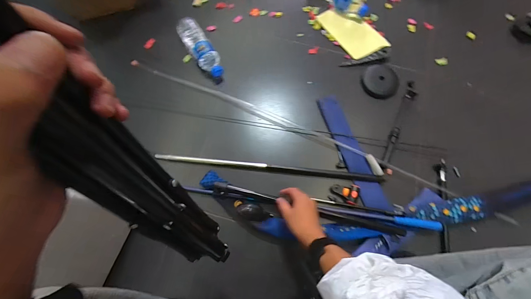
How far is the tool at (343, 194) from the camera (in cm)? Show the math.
Opposite edges: (329, 189), (360, 189)
Real size across the line of sight: about 8.1 cm
Apparent size = 360 - 329 = 31 px
Focal length: about 240 px
Distance = focal length * real size / apparent size = 240 * 8.1 / 31 = 62.7 cm
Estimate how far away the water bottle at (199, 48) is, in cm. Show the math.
Opposite edges: (181, 18), (221, 78)
Real size across the line of sight: about 22.4 cm
Apparent size = sqrt((221 - 181)^2 + (78 - 18)^2) = 72 px
Distance = focal length * real size / apparent size = 240 * 22.4 / 72 = 74.7 cm
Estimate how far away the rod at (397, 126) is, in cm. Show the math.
Opposite edges: (414, 81), (386, 161)
Real size across the line of sight: about 24.7 cm
Apparent size = sqrt((414 - 386)^2 + (161 - 81)^2) = 85 px
Distance = focal length * real size / apparent size = 240 * 24.7 / 85 = 69.7 cm
